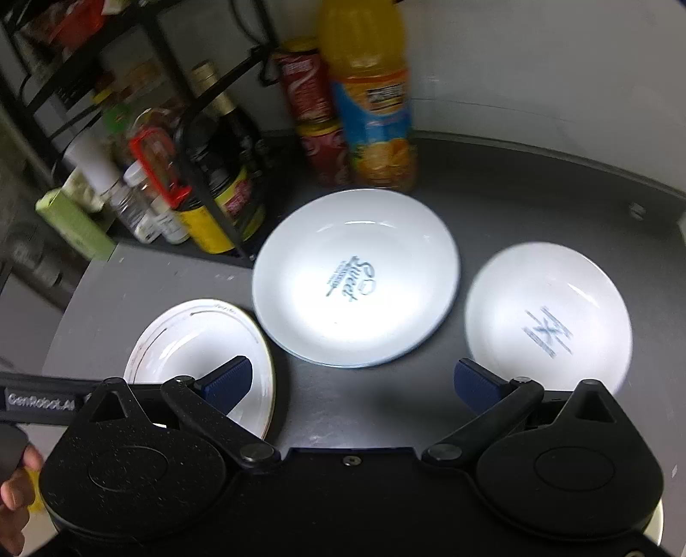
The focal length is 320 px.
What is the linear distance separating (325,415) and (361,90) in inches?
11.64

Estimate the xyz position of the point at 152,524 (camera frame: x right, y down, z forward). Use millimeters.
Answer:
(-31, 37, 31)

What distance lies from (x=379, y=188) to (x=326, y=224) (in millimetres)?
77

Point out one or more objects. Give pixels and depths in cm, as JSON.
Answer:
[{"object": "smaller plate", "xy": [547, 313], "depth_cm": 26.5}, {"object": "deep floral plate", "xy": [195, 339], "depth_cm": 31.5}, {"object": "orange juice bottle", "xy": [371, 99], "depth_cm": 25.3}]

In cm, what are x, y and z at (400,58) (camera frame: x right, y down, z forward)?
(4.3, -20.9, 23.2)

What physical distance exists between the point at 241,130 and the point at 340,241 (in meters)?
0.181

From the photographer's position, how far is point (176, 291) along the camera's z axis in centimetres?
37.2

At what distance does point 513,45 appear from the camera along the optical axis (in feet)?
0.730

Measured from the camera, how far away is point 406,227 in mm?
322

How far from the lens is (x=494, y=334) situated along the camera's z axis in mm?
264

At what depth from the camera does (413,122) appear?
13.97 inches

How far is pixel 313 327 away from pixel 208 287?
0.522ft

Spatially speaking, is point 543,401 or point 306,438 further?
point 306,438

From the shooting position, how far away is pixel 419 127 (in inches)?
14.09

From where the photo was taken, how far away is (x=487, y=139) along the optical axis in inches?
13.28

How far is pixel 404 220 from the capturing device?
0.323 metres

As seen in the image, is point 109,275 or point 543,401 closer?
point 543,401

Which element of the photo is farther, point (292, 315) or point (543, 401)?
point (292, 315)
